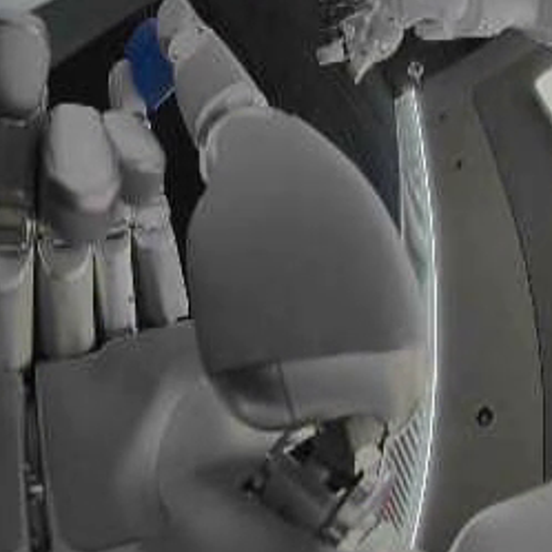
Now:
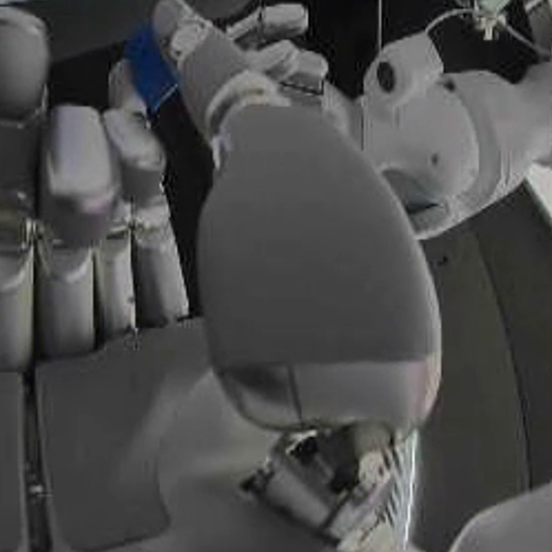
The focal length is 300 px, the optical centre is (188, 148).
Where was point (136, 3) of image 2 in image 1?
out of view
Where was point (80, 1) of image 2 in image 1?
out of view
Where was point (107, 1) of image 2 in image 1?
out of view
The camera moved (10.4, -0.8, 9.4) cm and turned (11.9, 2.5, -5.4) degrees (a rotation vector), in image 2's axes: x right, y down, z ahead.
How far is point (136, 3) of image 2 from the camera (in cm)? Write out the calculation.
Match in image 1: out of view, so can't triangulate
Estimated depth: about 32.4 cm
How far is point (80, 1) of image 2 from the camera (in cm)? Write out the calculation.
Match in image 1: out of view, so can't triangulate
Estimated depth: about 24.6 cm
